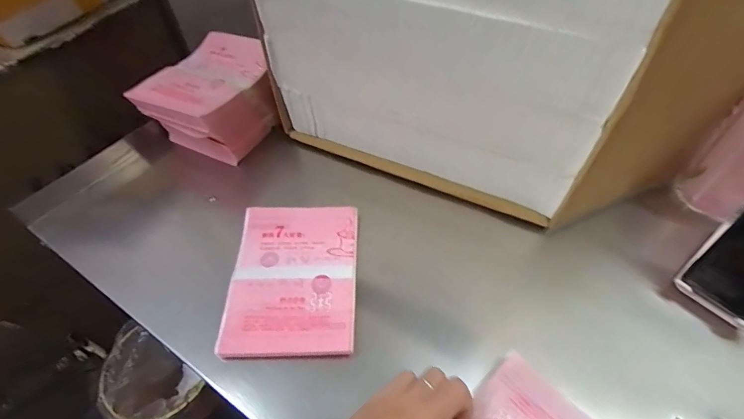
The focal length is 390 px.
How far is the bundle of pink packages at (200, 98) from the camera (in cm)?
53.1
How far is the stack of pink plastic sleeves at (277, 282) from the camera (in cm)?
39.8
